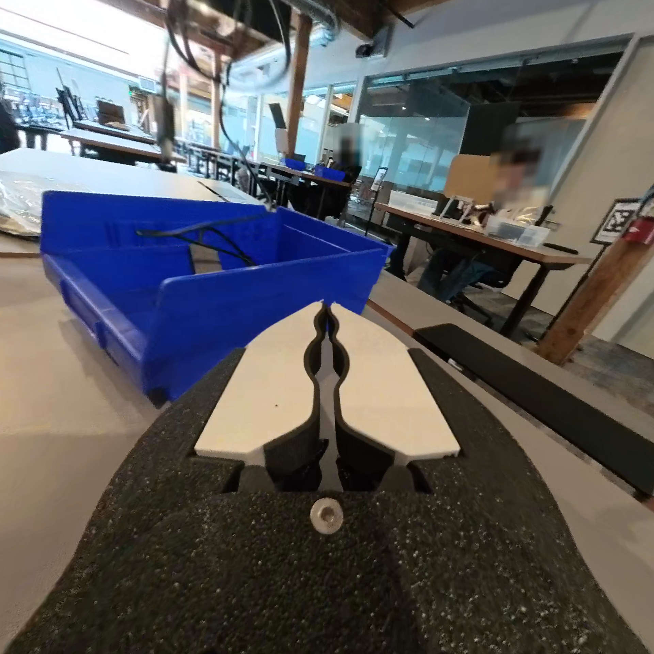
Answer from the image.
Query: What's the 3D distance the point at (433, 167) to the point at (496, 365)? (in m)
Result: Roughly 4.645 m in a straight line.
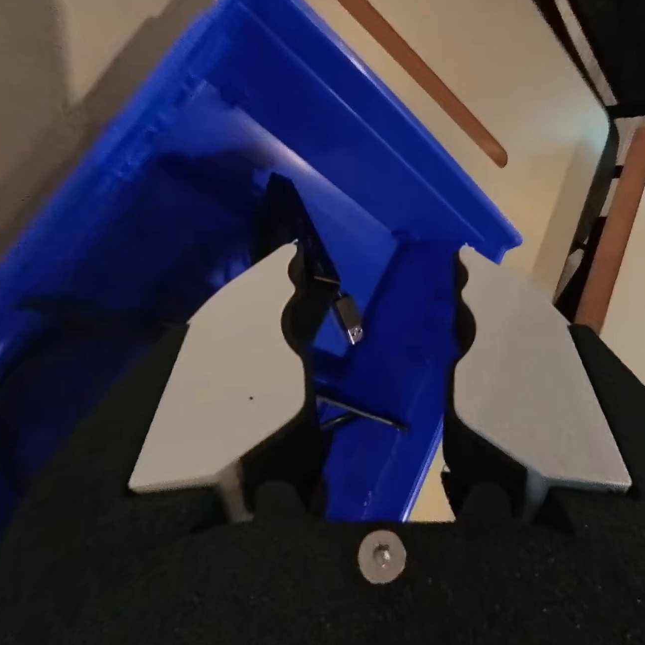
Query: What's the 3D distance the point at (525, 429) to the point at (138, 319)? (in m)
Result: Roughly 0.231 m in a straight line.
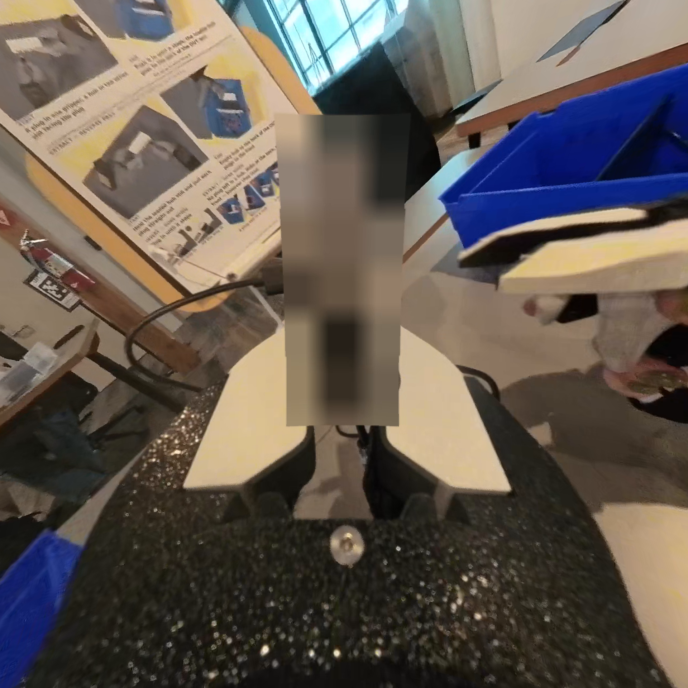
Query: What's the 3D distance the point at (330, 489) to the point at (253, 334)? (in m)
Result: Roughly 2.165 m in a straight line.
